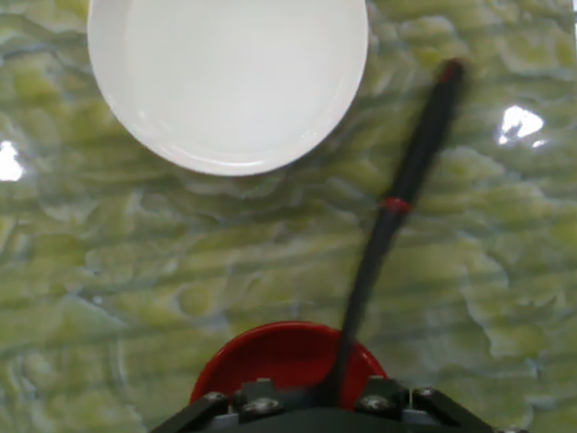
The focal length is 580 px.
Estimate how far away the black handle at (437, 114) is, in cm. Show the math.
Real span: about 11.8 cm
Edge pixels: (401, 199), (460, 63)
Span in pixels = sqrt((460 - 401)^2 + (199 - 63)^2) = 148 px
Depth = focal length * real span / span in pixels = 580 * 11.8 / 148 = 46.2 cm
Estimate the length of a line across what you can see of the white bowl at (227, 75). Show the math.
Real span: about 17.1 cm
Edge pixels: (100, 87), (356, 87)
Span in pixels = 356 - 100 = 256 px
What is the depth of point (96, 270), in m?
0.49
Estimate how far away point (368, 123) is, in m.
0.47
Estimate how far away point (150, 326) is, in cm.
49.4
